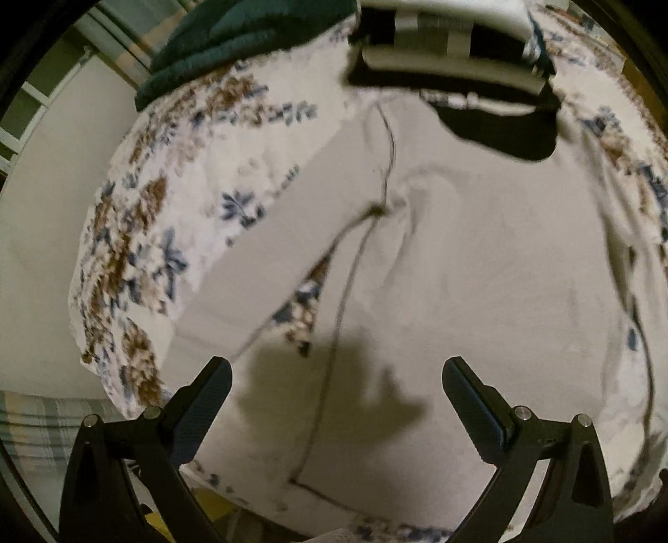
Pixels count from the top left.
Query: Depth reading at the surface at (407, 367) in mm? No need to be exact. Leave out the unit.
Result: 203
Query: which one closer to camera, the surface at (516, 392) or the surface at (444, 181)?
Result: surface at (516, 392)
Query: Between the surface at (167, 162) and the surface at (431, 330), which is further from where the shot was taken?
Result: surface at (167, 162)
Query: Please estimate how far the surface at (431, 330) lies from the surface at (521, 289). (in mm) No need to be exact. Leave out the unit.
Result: 89
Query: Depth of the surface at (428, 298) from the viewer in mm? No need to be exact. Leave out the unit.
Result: 207
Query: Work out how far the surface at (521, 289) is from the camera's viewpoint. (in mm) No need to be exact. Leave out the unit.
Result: 178
